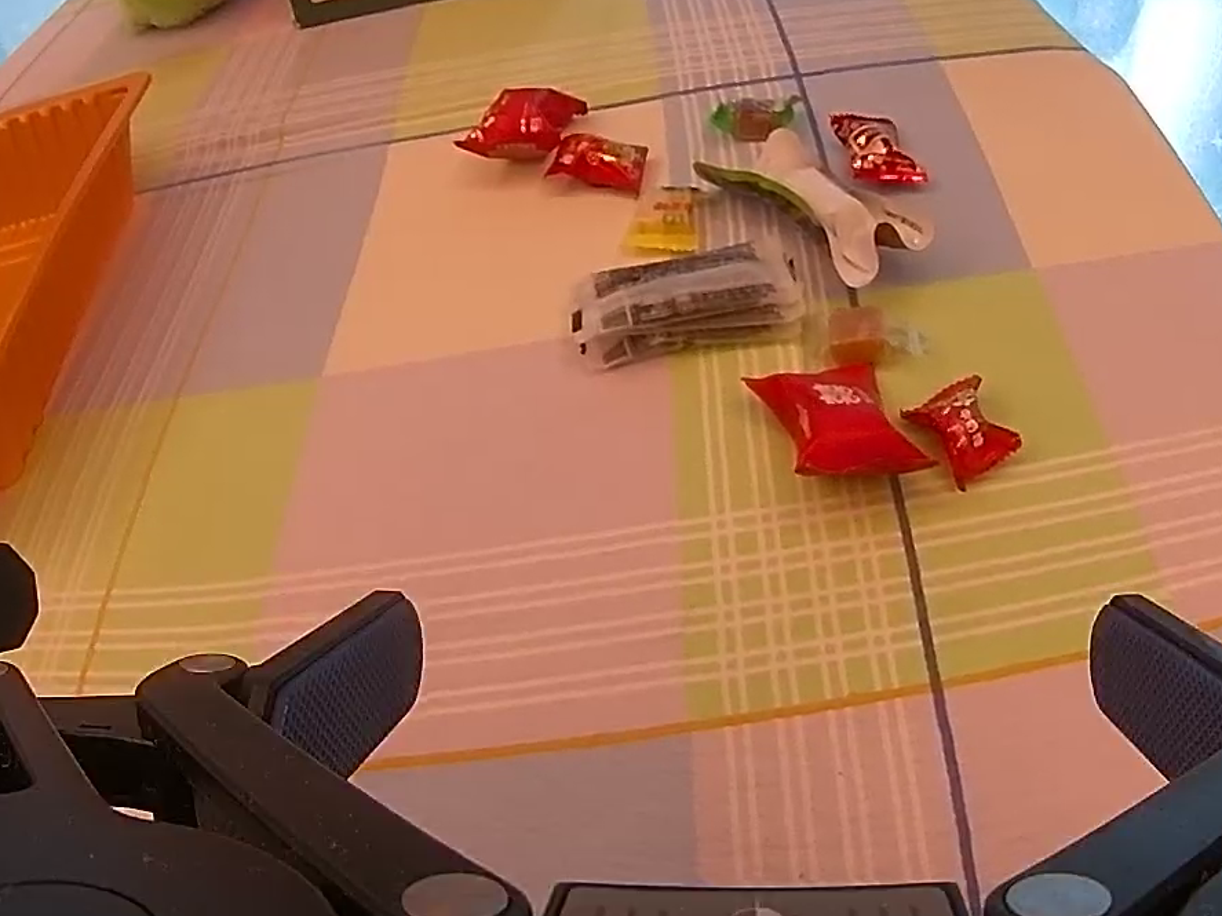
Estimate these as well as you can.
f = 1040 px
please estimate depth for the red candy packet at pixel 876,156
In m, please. 0.460
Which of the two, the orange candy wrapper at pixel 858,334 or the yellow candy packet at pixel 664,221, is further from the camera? yellow candy packet
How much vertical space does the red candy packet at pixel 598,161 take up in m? 0.017
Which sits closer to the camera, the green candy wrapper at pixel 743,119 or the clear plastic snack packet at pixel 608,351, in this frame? clear plastic snack packet
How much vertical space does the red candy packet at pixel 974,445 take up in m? 0.019
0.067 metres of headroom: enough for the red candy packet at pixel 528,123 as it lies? Yes.
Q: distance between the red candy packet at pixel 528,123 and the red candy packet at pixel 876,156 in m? 0.166
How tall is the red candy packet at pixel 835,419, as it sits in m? 0.029
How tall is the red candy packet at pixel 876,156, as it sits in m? 0.016
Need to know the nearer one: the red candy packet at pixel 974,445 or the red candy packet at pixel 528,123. red candy packet at pixel 974,445
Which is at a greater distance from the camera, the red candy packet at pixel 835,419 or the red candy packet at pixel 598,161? red candy packet at pixel 598,161
